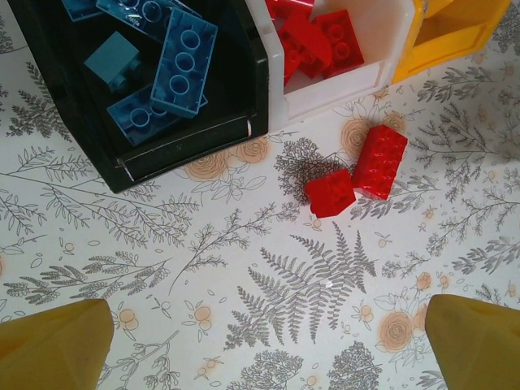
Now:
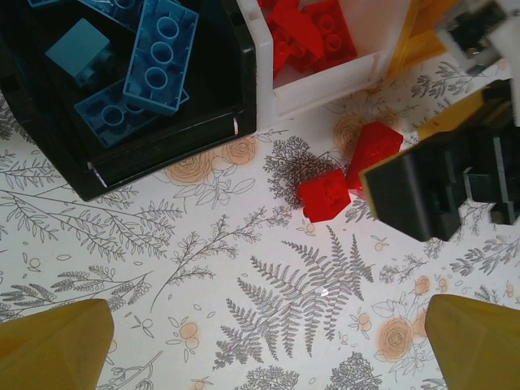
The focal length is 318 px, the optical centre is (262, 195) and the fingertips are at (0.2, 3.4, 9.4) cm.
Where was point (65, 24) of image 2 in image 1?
[100, 37]
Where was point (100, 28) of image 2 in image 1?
[131, 40]
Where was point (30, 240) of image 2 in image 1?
[65, 227]
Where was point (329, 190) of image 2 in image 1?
[335, 188]
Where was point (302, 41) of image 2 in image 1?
[312, 50]
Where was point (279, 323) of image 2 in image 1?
[286, 311]
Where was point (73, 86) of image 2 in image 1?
[106, 91]
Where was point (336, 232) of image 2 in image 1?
[341, 228]
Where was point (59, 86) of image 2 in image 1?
[93, 90]
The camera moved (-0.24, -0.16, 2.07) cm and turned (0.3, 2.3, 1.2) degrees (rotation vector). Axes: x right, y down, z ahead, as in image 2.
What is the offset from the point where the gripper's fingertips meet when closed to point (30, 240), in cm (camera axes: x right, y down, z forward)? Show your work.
Match in image 1: (65, 227)
Lens distortion: small
Without the rotation = (65, 227) rotated by (-0.3, -2.3, -1.2) degrees = (48, 234)
Disparity in x = 48 - 30 = 18 px
Pixels from centre = 48 - 262 = -214 px
Depth = (focal length * move right - pixels from centre * move ahead) / disparity = (318 * (-0.24) - (-214) * 2.07) / 18 = (-76.32 - (-442.98)) / 18 = 366.66 / 18 = 20.4 cm
Right of the camera: about -15.1 cm
Down from the camera: about 3.0 cm
Offset = (right, down, depth) - fingertips = (-15.1, 3.0, 20.4) - (0.2, 3.4, 9.4) = (-15.3, -0.4, 11.0) cm
Between the fingers? no
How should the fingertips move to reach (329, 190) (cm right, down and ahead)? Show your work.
Match in image 1: (335, 188)
Lens distortion: small
Without the rotation = (335, 188) rotated by (-0.3, -2.3, -1.2) degrees = (322, 188)
Disparity in x = 322 - 329 = -7 px, too small to triangulate
Depth: about 25.0 cm
Right of the camera = (x - centre x) * depth / focal length = (329 - 262) * 25.0 / 318 = 5.3 cm
Down from the camera = (y - centre y) * depth / focal length = (190 - 195) * 25.0 / 318 = -0.4 cm
Offset = (right, down, depth) - fingertips = (5.3, -0.4, 25.0) - (0.2, 3.4, 9.4) = (5.1, -3.8, 15.6) cm
Between the fingers? no
